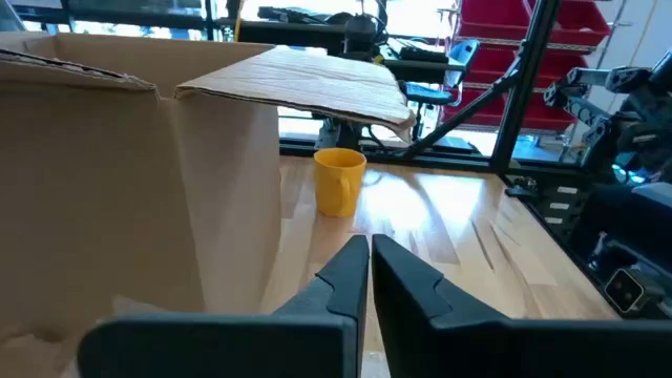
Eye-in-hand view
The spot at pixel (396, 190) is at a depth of 26.0 inches.
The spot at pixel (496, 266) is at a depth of 19.0 inches.
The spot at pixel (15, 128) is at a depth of 7.8 inches.
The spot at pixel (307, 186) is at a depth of 25.5 inches.
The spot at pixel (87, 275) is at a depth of 10.1 inches.
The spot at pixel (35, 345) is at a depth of 12.5 inches.
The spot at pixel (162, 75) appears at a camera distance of 14.2 inches.
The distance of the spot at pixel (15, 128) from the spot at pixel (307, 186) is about 18.4 inches.
